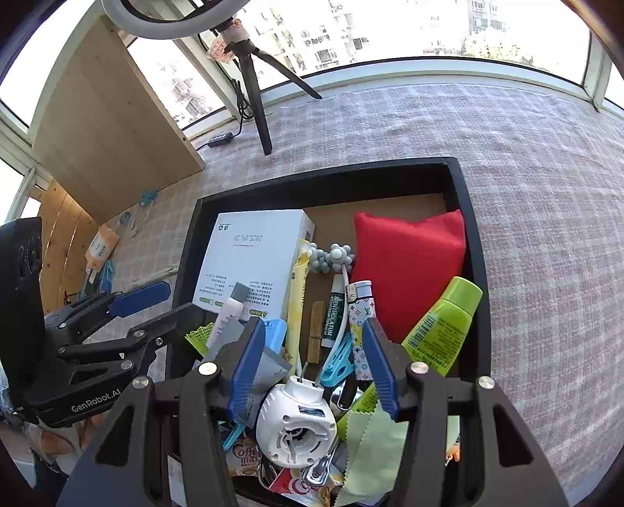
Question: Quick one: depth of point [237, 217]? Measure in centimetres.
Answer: 26.7 cm

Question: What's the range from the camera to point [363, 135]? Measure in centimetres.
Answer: 29.8 cm

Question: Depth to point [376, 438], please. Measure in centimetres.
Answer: 13.6 cm

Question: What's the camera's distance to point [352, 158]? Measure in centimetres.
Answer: 28.9 cm

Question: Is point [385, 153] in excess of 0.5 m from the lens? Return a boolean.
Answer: False

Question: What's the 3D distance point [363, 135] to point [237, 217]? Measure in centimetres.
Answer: 20.4 cm

